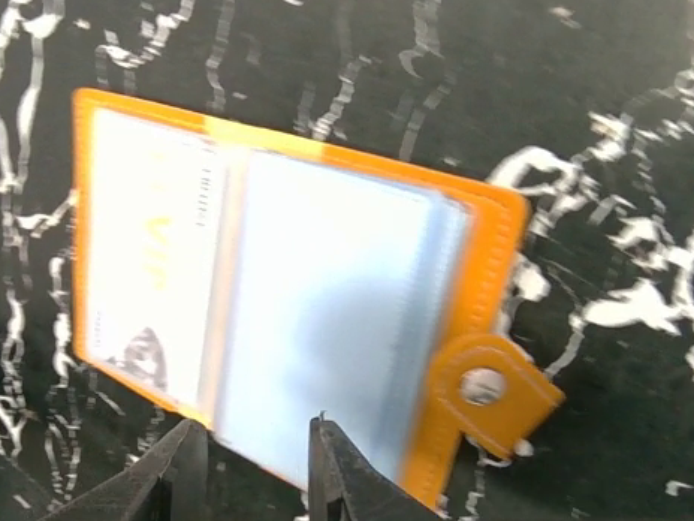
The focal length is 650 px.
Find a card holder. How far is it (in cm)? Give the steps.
Location: (292, 261)
Opposite edges: (267, 467), (341, 148)
Size in the image = √((341 − 267)² + (467 − 148)²) = 327 px
Real size ≈ 10.0 cm
Depth = focal length × real size / size in the image = 650 × 10.0 / 327 = 19.9 cm
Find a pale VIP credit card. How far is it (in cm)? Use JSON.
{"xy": [160, 174], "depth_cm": 20.9}
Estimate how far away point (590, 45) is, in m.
0.138
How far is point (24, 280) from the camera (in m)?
0.280
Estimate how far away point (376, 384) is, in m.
0.178
